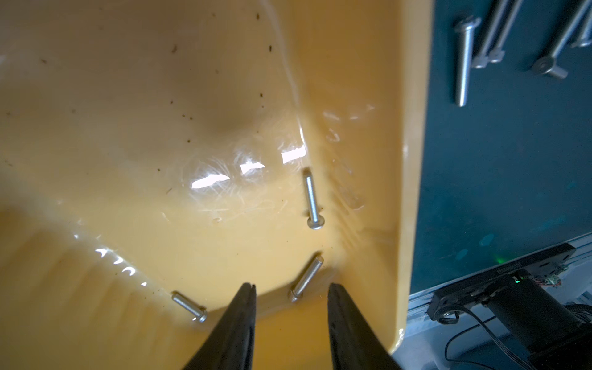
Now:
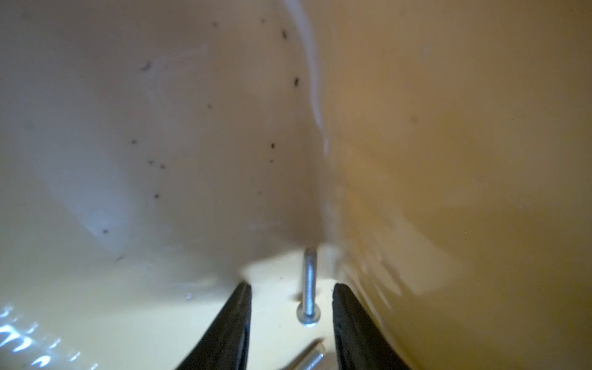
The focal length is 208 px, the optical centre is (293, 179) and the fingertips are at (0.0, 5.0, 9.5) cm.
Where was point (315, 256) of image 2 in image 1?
[311, 177]
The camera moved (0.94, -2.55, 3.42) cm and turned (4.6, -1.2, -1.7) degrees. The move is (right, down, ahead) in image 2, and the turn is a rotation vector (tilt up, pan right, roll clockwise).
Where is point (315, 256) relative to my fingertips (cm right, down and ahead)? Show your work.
In image 1: (311, 177)
Lens distortion: small
With the camera's turn undone = (311, 177) rotated by (-4.6, 1.2, 1.7) degrees = (315, 194)
Disparity in y = 194 - 256 = -62 px
Pixels from centre = 194 - 179 = 15 px
Depth = (focal length × move down - pixels from centre × move ahead) / disparity = (208 × (-2.55) - 15 × 3.42) / (-62) = (-530.4 - 51.3) / (-62) = -581.7 / (-62) = 9.4 cm
Right of the camera ≈ 1.0 cm
Down from the camera ≈ 3.3 cm
From the fingertips = (right, down, depth) - fingertips = (1.0, 3.3, 9.4) - (0.0, 5.0, 9.5) = (1.0, -1.7, -0.1) cm
Between the fingers? maybe
